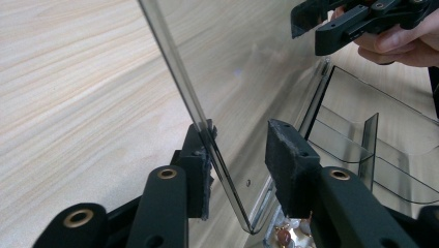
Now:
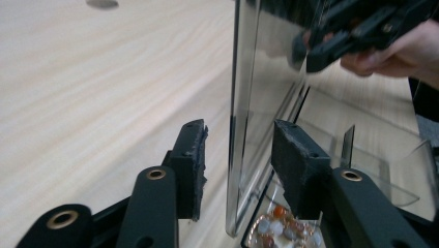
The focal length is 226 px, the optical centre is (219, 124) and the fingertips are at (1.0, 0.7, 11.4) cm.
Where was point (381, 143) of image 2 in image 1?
[401, 134]
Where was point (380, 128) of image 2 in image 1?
[401, 119]
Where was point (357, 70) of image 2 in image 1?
[377, 54]
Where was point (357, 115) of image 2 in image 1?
[382, 101]
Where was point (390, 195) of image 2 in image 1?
[410, 192]
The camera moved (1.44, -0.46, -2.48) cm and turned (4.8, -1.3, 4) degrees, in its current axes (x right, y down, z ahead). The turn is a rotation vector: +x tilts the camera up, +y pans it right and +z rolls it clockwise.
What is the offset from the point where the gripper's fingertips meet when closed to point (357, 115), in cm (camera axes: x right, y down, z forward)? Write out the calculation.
Match in image 1: (382, 101)
Lens distortion: small
Corrected for the turn = (382, 101) rotated by (-4.8, 1.3, -4) degrees = (387, 108)
Disparity in x = 387 - 357 = 30 px
Pixels from centre = 387 - 219 = 168 px
Depth = (focal length · move right - pixels from centre · move ahead) / disparity = (226 · 1.44 - 168 · (-2.48)) / 30 = (325.44 - (-416.64)) / 30 = 742.08 / 30 = 24.7 cm
Right of the camera ≈ 15.3 cm
Down from the camera ≈ -1.0 cm
Offset = (right, down, depth) - fingertips = (15.3, -1.0, 24.7) - (1.0, 0.7, 11.4) = (14.3, -1.7, 13.3) cm
Between the fingers? no
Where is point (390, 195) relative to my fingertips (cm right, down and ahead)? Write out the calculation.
Match in image 1: (410, 192)
Lens distortion: small
Corrected for the turn = (410, 192) rotated by (-4.8, 1.3, -4) degrees = (430, 200)
Disparity in x = 430 - 390 = 40 px
Pixels from centre = 430 - 219 = 211 px
Depth = (focal length · move right - pixels from centre · move ahead) / disparity = (226 · 1.44 - 211 · (-2.48)) / 40 = (325.44 - (-523.28)) / 40 = 848.72 / 40 = 21.2 cm
Right of the camera ≈ 16.3 cm
Down from the camera ≈ 6.8 cm
Offset = (right, down, depth) - fingertips = (16.3, 6.8, 21.2) - (1.0, 0.7, 11.4) = (15.3, 6.1, 9.8) cm
Between the fingers? no
